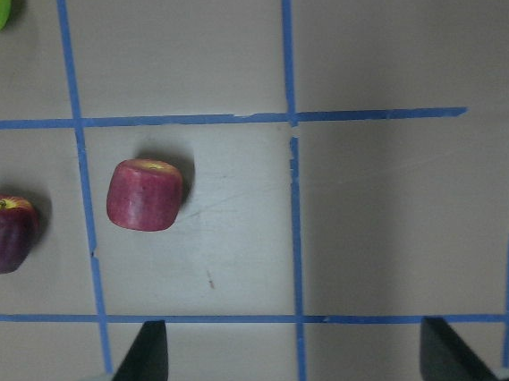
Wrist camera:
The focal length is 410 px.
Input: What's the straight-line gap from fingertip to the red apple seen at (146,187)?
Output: Distance from the claw tips to the red apple seen at (146,187) is estimated at 28.4 centimetres.
